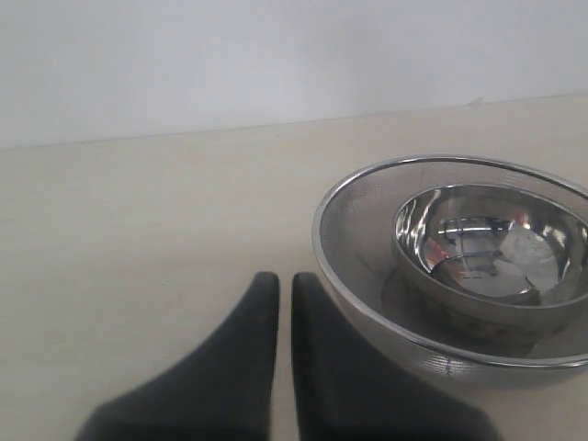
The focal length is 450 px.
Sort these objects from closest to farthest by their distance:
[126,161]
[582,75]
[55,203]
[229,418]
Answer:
[229,418], [55,203], [126,161], [582,75]

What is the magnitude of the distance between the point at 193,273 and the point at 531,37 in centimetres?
55.9

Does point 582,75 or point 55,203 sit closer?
point 55,203

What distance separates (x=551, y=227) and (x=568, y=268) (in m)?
0.030

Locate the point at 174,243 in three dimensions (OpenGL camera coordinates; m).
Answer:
(-0.114, -0.042, -0.434)

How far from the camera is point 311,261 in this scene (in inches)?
15.77

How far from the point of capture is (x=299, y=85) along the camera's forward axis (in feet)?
2.085

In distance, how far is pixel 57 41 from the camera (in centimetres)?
56.7

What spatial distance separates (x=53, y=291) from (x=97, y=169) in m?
0.221

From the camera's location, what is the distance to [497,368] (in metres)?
0.210

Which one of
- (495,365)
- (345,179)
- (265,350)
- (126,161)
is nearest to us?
(265,350)

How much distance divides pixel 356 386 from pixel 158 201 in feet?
1.521

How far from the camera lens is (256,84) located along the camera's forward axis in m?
0.628

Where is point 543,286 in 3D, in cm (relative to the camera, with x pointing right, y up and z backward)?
(16.4, -5.7, -30.0)

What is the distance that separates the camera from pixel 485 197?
1.090 ft

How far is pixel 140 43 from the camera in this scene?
579 mm

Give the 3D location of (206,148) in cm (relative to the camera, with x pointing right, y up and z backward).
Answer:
(-11.6, 6.9, -60.7)

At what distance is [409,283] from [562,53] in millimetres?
543

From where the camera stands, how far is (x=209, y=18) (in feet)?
1.869

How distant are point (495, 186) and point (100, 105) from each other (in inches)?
20.25

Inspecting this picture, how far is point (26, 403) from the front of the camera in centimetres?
29.9

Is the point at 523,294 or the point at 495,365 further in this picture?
the point at 523,294

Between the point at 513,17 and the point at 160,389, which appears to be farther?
the point at 513,17
